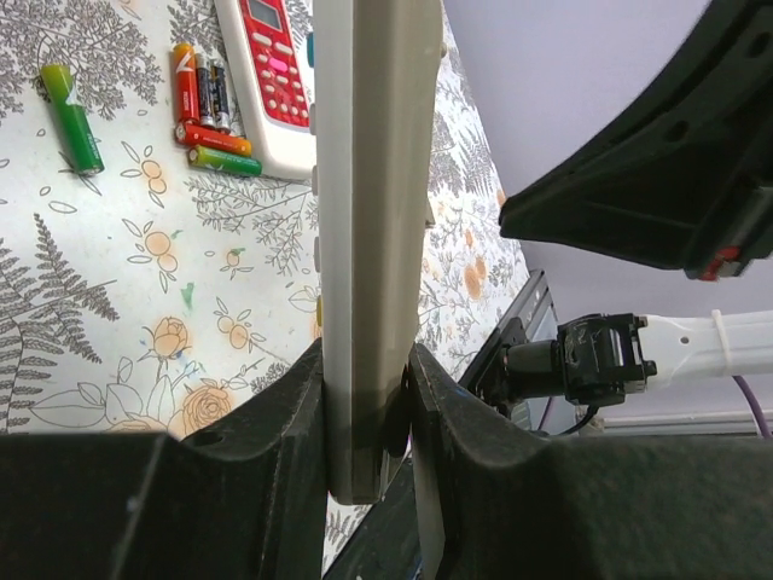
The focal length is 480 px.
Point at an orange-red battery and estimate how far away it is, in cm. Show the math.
Pixel: (191, 135)
Edge pixels: (176, 131), (250, 150)
Span in pixels = sqrt((250 - 176)**2 + (150 - 131)**2) = 76 px
Real span ~ 4.1 cm
Depth = focal length * real span / span in pixels = 480 * 4.1 / 76 = 25.9 cm
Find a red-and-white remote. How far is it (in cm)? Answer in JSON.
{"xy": [263, 67], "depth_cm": 28.2}
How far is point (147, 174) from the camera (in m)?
0.22
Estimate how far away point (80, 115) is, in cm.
19.1
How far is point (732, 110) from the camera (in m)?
0.16
